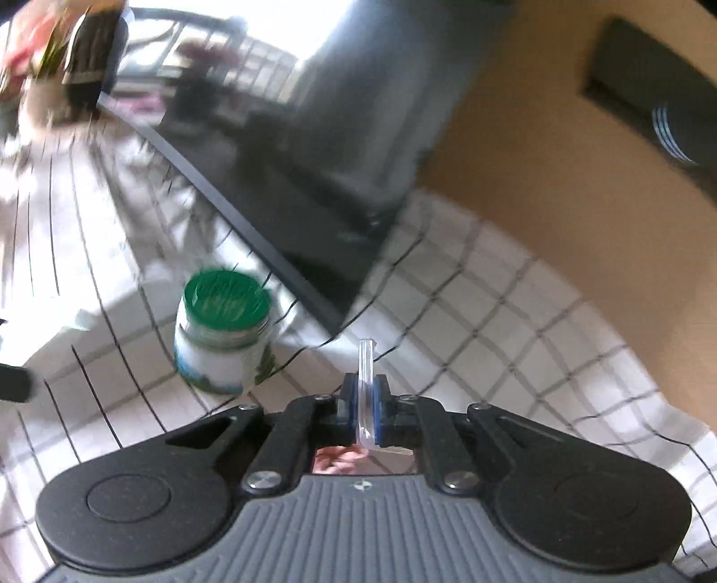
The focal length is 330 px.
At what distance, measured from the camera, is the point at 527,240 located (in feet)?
0.808

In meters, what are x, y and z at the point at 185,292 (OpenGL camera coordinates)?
(-0.131, 0.009, -0.224)

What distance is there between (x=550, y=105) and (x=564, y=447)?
257 millimetres

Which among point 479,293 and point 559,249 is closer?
point 559,249

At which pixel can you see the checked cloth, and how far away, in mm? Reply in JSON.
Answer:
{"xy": [516, 323], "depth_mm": 260}

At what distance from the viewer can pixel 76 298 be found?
0.221m

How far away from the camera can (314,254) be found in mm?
202

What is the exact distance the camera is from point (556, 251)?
0.236 meters

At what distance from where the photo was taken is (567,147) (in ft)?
0.672

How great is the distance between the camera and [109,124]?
50.5 centimetres

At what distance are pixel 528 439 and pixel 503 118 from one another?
0.254m

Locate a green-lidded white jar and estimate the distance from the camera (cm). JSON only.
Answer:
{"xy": [224, 341], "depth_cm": 21.5}

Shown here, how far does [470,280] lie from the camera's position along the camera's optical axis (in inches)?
10.90

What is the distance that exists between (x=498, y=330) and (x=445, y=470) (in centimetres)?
23.1

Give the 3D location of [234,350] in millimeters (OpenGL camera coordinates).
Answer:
(-90, -32, -223)

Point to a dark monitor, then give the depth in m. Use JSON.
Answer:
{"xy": [323, 157], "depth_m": 0.179}

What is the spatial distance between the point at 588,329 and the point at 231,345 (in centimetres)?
25.5

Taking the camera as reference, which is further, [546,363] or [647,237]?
[546,363]

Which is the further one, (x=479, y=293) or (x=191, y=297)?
(x=479, y=293)

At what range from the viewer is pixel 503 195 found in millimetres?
248

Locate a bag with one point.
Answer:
(365, 395)
